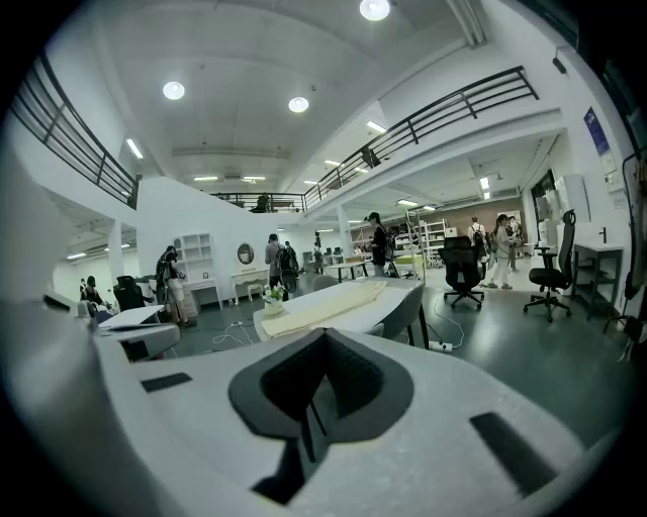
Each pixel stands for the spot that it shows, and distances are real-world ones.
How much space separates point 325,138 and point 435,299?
5.84 m

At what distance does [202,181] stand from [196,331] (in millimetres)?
8033

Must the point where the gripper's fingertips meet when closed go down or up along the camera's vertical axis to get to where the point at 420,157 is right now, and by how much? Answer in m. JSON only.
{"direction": "up", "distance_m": 1.916}

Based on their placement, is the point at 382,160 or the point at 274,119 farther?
the point at 274,119

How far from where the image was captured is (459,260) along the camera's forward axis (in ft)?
5.22

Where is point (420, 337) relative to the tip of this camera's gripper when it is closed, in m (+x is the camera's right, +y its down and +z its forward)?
(1.061, 0.894, 1.301)

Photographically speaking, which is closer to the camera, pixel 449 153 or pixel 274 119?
pixel 449 153

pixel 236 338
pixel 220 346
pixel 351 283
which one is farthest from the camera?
pixel 236 338

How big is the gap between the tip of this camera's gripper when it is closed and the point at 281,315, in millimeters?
890

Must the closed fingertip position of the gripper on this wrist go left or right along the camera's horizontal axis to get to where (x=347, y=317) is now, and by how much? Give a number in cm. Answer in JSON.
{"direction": "right", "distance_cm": 12.1}

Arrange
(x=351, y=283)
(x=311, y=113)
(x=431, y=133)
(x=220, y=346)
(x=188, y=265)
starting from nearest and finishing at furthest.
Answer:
(x=351, y=283) < (x=220, y=346) < (x=431, y=133) < (x=188, y=265) < (x=311, y=113)

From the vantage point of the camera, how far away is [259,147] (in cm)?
579.8

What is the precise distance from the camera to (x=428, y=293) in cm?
255.2

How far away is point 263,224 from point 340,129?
13.063ft

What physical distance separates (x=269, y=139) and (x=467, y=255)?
747.2 centimetres

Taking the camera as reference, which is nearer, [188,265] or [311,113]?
[188,265]

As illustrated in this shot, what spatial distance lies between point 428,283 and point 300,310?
3.88 metres

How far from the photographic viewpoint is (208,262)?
3.40m

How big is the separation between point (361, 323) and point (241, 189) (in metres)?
9.72

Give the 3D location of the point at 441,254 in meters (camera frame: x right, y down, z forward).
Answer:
(1.570, 0.030, 1.775)

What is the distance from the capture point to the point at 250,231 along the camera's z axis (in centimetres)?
412.2

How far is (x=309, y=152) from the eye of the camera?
568.0 centimetres

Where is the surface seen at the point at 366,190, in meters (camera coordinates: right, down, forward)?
(1.061, -1.610, 3.692)

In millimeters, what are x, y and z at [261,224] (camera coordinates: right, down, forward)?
(-1914, -846, 4339)

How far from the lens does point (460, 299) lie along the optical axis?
1.78 meters

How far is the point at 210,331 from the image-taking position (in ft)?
6.73

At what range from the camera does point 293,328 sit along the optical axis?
0.67 m
